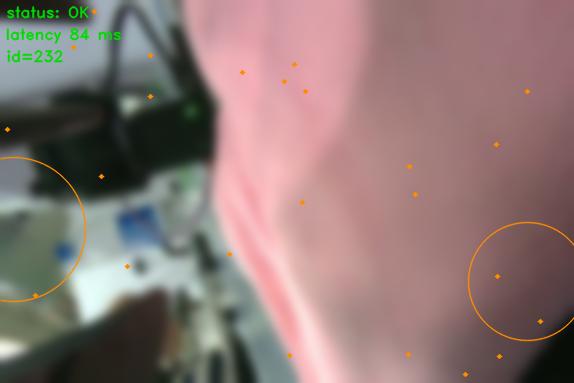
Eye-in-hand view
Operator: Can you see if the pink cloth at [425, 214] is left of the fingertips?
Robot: no
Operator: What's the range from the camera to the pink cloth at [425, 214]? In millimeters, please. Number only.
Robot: 84
